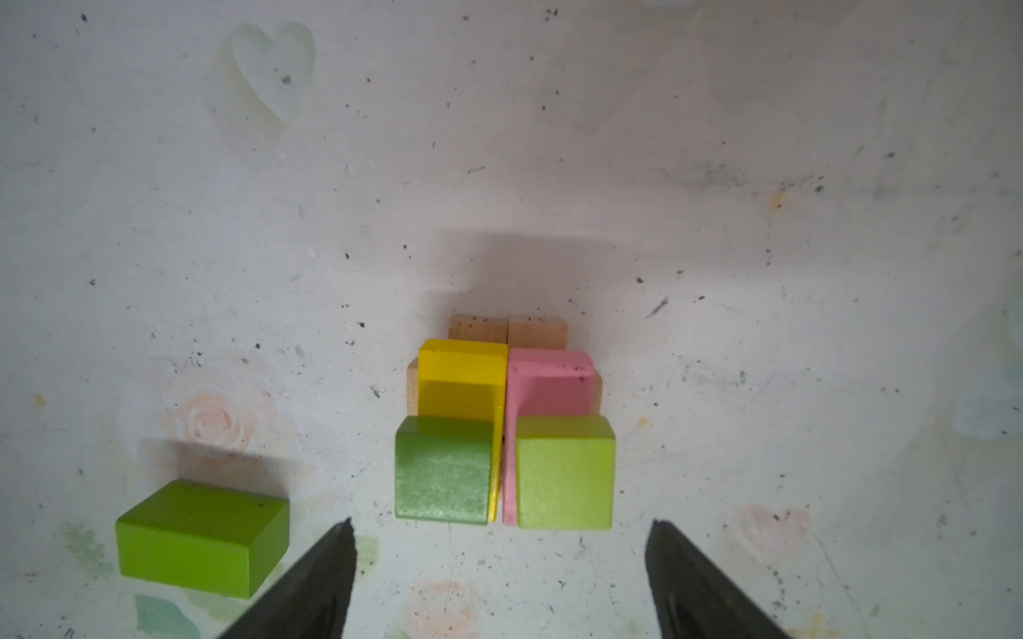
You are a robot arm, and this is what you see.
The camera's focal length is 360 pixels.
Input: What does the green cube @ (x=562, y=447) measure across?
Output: around 29 millimeters
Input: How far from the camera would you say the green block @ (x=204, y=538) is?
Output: around 159 millimeters
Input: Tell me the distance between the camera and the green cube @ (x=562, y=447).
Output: around 106 millimeters
